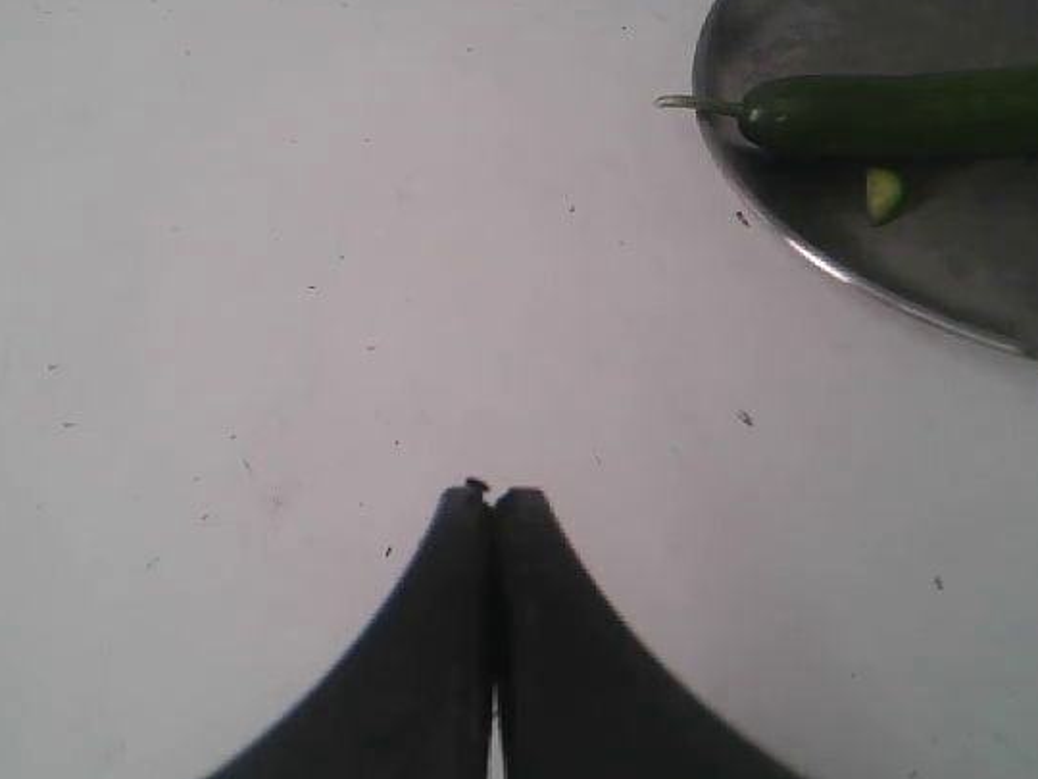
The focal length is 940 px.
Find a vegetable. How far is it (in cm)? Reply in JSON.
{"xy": [917, 106], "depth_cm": 27.8}
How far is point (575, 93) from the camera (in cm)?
35.6
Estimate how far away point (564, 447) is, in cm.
24.9
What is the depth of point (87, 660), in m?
0.229
